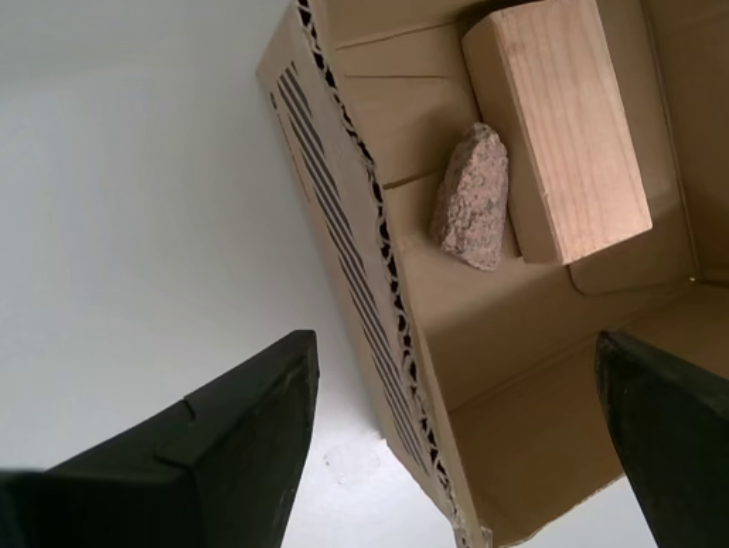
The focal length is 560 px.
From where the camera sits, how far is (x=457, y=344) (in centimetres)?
29.2

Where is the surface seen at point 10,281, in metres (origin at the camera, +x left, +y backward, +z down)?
(0.141, -0.230, 0.003)

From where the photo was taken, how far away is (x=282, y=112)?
0.229 meters

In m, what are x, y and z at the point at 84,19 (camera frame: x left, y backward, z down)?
(0.112, -0.226, -0.102)

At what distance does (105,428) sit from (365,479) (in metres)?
0.129

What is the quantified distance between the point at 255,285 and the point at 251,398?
0.624ft

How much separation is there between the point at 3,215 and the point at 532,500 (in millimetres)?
235

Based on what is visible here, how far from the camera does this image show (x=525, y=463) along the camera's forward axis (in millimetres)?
233

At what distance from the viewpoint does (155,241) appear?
0.803 feet

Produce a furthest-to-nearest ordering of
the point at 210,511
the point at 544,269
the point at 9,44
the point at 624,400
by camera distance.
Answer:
the point at 544,269, the point at 9,44, the point at 624,400, the point at 210,511

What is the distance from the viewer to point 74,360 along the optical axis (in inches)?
9.50

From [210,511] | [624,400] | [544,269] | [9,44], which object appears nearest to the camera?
[210,511]

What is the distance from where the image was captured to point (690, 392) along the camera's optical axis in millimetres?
73

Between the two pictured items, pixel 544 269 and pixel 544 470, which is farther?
pixel 544 269

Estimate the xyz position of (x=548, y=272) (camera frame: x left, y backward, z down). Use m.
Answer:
(-0.103, -0.305, -0.001)

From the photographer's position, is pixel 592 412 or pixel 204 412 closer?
pixel 204 412

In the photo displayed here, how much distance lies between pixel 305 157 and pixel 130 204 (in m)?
0.078

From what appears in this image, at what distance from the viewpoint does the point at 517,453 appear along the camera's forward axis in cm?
24.2

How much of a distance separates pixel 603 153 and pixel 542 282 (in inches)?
3.09

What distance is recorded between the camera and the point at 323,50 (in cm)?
8.8

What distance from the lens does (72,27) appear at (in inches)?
8.85

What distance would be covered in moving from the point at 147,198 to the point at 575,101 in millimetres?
199

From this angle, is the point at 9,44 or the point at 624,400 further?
the point at 9,44
